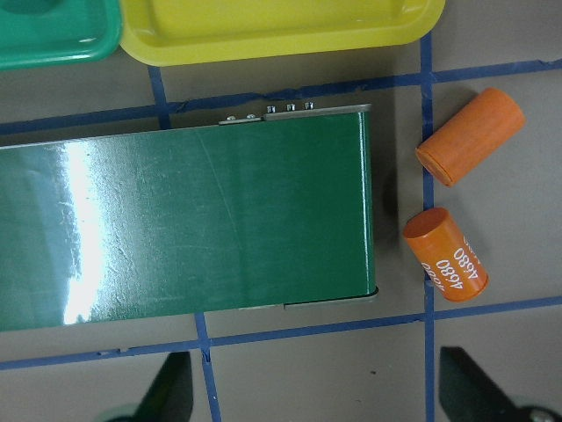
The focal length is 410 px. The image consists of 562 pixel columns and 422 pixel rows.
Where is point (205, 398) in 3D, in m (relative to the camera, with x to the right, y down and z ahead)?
(-0.085, 0.206, 0.448)

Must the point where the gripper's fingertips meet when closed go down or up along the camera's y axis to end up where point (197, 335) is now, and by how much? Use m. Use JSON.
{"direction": "down", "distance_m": 0.072}

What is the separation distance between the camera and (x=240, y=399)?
1.473 feet

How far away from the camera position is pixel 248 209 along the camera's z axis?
0.319 m

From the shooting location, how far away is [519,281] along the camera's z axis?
0.422m

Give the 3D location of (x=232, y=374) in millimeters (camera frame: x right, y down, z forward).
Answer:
(-54, 176, 440)

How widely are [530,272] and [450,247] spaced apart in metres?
0.128

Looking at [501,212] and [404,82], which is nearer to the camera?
[404,82]

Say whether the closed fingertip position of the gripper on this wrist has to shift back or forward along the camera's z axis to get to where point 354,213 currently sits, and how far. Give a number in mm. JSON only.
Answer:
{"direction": "forward", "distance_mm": 162}

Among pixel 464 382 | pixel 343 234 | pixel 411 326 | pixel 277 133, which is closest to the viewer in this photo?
pixel 464 382

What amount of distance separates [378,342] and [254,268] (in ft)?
0.618

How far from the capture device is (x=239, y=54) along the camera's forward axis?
0.325m

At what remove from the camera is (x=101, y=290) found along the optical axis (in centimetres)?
33.2

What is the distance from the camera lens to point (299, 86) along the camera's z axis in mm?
361

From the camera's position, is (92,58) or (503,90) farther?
(503,90)

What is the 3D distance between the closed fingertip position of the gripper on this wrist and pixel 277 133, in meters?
0.184

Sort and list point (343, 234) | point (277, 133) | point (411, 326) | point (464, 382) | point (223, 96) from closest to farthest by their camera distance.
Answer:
point (464, 382), point (277, 133), point (343, 234), point (223, 96), point (411, 326)

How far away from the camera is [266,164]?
0.310 meters

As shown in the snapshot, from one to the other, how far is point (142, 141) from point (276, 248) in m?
0.130

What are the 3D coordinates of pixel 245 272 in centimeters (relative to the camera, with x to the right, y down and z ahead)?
(-3.0, 5.0, 33.2)

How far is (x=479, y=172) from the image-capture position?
0.390 m

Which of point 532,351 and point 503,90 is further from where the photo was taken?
point 532,351

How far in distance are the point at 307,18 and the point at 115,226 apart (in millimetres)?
233

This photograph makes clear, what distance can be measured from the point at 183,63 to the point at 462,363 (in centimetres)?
29.1

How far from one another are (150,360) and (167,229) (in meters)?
0.188

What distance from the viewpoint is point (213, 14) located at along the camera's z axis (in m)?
0.342

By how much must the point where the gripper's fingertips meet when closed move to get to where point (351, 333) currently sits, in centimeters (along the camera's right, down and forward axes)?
(6.1, 7.2, 27.2)
